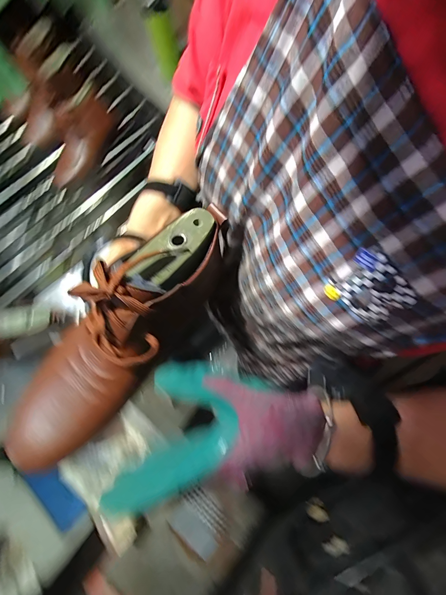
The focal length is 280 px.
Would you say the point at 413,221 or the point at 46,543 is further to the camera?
the point at 46,543

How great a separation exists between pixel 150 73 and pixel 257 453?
1094 mm

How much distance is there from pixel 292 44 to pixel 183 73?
223 millimetres

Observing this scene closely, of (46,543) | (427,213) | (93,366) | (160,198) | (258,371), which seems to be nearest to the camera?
(427,213)

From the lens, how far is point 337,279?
204mm

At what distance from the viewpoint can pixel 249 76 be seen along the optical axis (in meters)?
0.214

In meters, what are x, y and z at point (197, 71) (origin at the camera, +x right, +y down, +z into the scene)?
(-0.030, -0.264, 0.324)

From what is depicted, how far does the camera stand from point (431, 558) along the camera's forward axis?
483 millimetres

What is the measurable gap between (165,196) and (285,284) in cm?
21.1

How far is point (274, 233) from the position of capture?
238mm

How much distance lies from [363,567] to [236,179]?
26.49 inches

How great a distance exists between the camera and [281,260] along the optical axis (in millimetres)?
237

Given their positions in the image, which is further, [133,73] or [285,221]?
[133,73]

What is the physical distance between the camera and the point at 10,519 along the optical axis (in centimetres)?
66.8

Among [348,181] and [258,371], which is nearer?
[348,181]

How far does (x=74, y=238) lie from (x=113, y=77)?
546mm

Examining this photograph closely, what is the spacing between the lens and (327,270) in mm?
208

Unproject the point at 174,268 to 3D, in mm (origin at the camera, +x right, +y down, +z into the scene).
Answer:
(-42, -26, 242)

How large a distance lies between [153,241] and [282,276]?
0.398ft

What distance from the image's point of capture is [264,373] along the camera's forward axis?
19.35 inches

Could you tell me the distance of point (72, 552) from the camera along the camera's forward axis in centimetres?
73.0

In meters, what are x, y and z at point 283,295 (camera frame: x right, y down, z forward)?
(0.054, -0.002, 0.249)

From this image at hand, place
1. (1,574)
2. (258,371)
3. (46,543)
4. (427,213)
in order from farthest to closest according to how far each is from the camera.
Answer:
1. (46,543)
2. (1,574)
3. (258,371)
4. (427,213)
